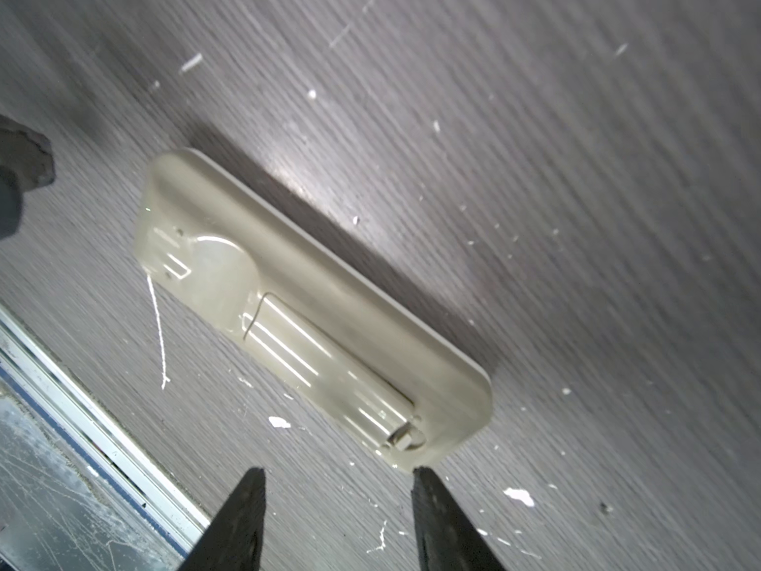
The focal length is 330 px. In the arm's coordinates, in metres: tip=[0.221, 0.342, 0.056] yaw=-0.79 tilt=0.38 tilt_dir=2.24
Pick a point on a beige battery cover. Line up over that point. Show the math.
Beige battery cover: pixel (321, 327)
Going straight down, the gripper lands at: (358, 433)
Gap right in the picture: about -0.013 m
Gap up in the picture: about 0.034 m
Picture right, in the arm's axes = (cos(yaw), sin(yaw)) = (cos(-0.79), sin(-0.79)) = (0.704, -0.710)
Picture up, in the arm's axes = (-sin(yaw), cos(yaw)) = (0.710, 0.704)
Move = gap right * picture right + gap up * picture up = -0.013 * (0.704, -0.710) + 0.034 * (0.710, 0.704) = (0.015, 0.033) m
New position = tip + move = (0.221, 0.342) + (0.015, 0.033) = (0.236, 0.375) m
Length of the move = sqrt(0.015^2 + 0.033^2) = 0.036 m
Lined up before moving (within 0.02 m)? 0.036 >= 0.02, so no
